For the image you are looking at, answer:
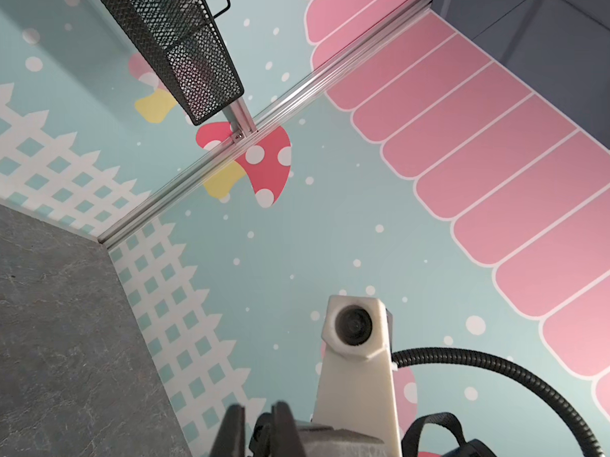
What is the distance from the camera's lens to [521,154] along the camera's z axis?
0.74 m

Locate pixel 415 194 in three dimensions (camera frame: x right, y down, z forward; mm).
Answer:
(220, -65, 743)

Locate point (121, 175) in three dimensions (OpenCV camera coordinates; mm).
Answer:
(-392, -106, 676)

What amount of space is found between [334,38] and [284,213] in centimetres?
38.9

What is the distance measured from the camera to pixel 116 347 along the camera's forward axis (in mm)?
564

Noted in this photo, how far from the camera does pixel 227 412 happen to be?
0.282ft

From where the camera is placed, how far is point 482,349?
65.1 centimetres

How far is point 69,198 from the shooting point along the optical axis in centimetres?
62.8

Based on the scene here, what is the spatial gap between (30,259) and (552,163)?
0.95 metres

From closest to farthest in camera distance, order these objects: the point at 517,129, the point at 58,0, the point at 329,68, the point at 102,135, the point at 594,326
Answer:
the point at 58,0 < the point at 102,135 < the point at 594,326 < the point at 517,129 < the point at 329,68

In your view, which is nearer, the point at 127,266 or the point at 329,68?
the point at 127,266

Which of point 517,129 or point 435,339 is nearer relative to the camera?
point 435,339

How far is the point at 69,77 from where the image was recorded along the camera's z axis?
46.9 cm

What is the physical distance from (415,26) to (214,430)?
95.2cm

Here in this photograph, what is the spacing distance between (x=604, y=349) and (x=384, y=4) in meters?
0.76

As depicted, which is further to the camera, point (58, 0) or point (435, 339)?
point (435, 339)

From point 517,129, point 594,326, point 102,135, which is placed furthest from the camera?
point 517,129

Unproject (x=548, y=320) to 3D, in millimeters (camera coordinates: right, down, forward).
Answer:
(410, 148, 654)

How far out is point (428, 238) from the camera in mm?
714

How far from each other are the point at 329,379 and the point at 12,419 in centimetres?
37.5

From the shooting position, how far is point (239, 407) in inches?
3.43

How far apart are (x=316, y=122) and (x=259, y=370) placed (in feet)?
1.75

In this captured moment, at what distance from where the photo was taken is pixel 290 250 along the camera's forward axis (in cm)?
73.9
